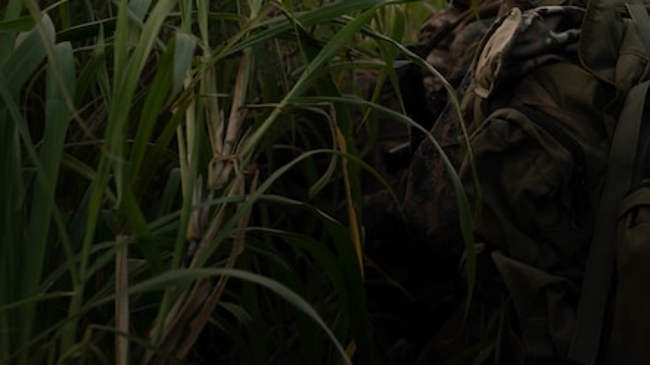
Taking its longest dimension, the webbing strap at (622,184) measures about 0.5 m.
